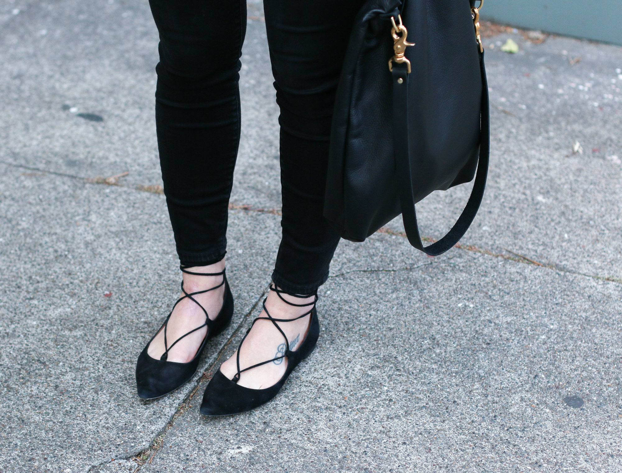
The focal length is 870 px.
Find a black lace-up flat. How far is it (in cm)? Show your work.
Position in the image: (176, 371)
Edges: (141, 397), (228, 283)
Size in the image = √((228 − 141)² + (397 − 283)²) = 143 px
Real size ≈ 23.7 cm
Depth = focal length × real size ÷ size in the image = 870 × 23.7 ÷ 143 = 144.2 cm
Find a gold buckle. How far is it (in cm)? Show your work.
Position in the image: (399, 44)
Edges: (398, 15), (408, 73)
Size in the image = √((408 − 398)² + (73 − 15)²) = 59 px
Real size ≈ 7.5 cm
Depth = focal length × real size ÷ size in the image = 870 × 7.5 ÷ 59 = 110.6 cm
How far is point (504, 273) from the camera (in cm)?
171.3
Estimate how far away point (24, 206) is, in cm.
185.9
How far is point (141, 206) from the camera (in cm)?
187.6
